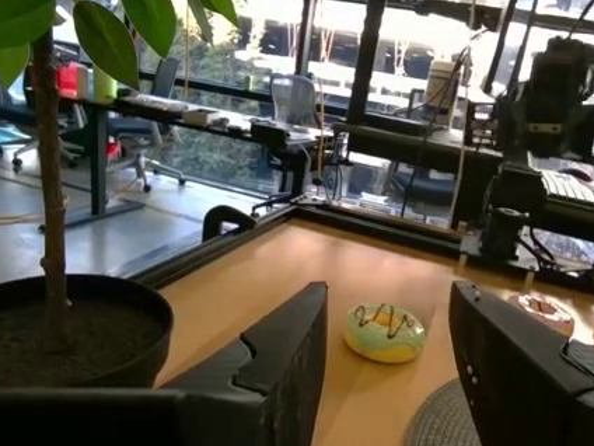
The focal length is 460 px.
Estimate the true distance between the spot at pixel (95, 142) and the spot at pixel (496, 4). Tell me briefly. 3.00m
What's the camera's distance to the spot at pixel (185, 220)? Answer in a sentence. The camera is 3.79m from the spot at pixel (185, 220).
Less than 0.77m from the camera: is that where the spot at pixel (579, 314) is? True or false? True
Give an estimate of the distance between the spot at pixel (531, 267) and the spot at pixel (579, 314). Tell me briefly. Somewhere around 0.13m.
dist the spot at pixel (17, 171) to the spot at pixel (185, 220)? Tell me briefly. About 2.03m, straight-line.
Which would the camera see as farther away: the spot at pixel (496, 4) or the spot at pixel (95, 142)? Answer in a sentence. The spot at pixel (95, 142) is further away.
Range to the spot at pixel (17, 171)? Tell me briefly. 4.66m.
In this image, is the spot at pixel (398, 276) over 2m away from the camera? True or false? False
